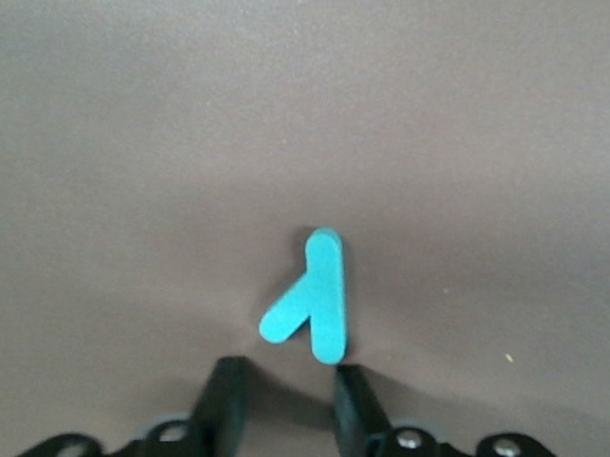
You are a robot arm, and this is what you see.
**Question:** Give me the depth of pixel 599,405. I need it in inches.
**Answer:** The camera is 5.9 inches from pixel 599,405.

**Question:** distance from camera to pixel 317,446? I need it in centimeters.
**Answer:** It's about 16.3 centimeters away.

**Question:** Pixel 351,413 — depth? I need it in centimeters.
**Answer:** Roughly 13.2 centimeters from the viewpoint.

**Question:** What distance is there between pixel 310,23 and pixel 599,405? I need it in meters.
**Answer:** Straight line: 0.129 meters.

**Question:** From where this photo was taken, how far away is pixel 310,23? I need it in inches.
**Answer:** It's roughly 5.5 inches from the lens.

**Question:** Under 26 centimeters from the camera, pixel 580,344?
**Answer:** Yep

